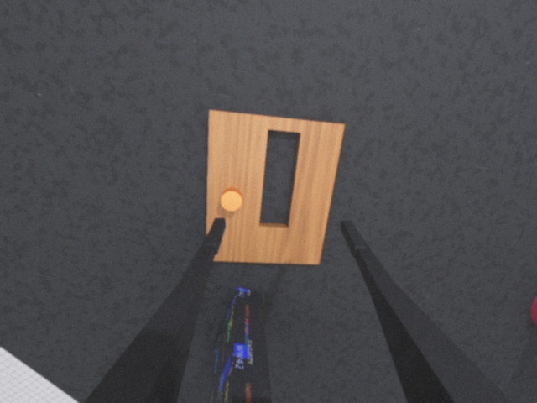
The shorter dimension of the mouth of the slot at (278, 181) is 3.2 centimeters.
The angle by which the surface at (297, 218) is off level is 0°.
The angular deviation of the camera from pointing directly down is 19°.
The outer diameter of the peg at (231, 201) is 2.0 centimeters.
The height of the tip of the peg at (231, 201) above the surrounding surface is 1.4 centimeters.
